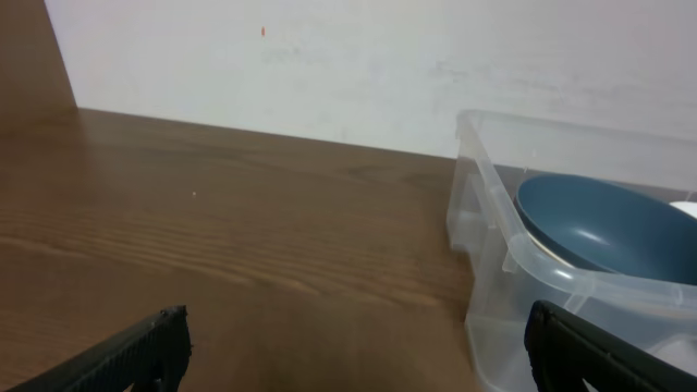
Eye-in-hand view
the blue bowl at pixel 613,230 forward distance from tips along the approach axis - 23.4 centimeters
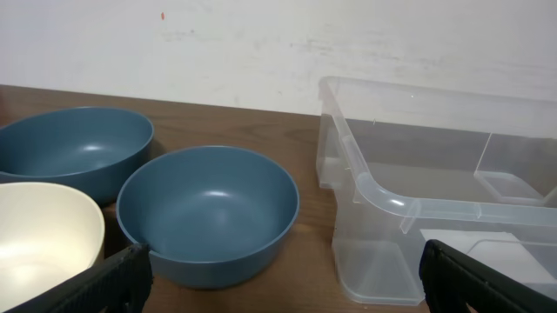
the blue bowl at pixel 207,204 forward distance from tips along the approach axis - 21.1 centimeters
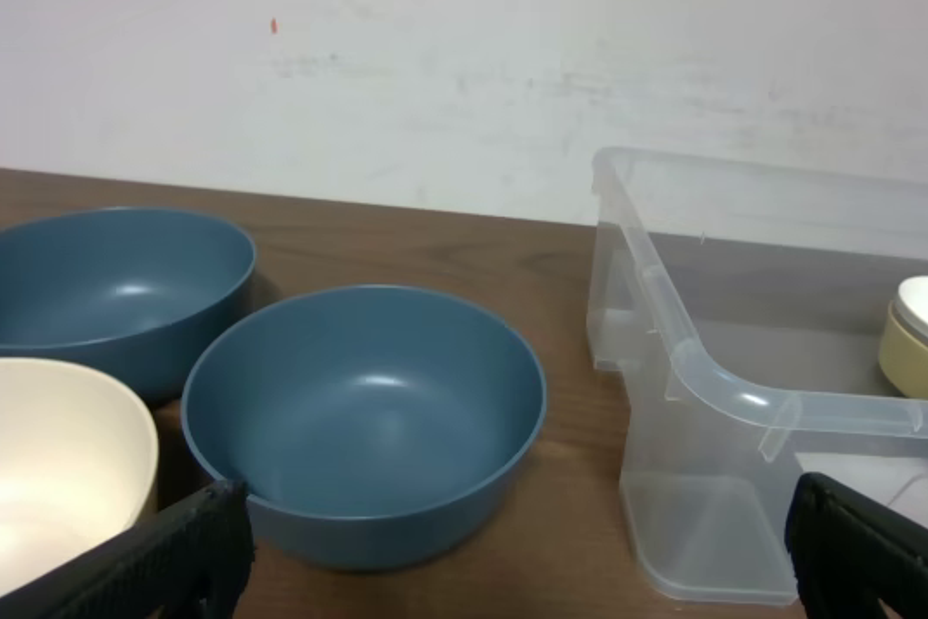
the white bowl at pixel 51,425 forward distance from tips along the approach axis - 13.5 centimeters
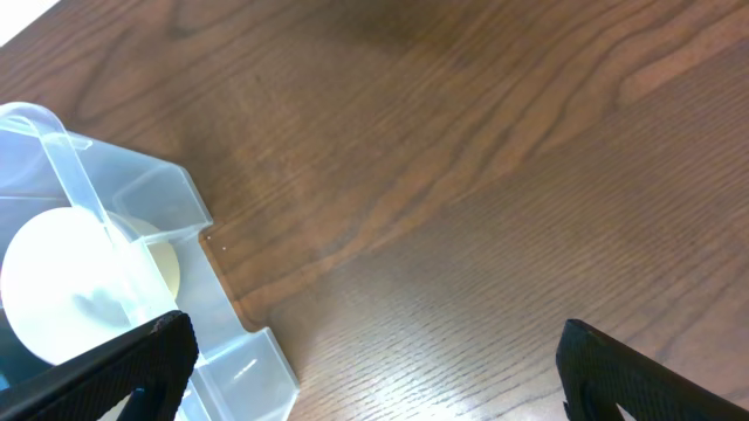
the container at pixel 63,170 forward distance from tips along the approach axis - 12.5 centimeters
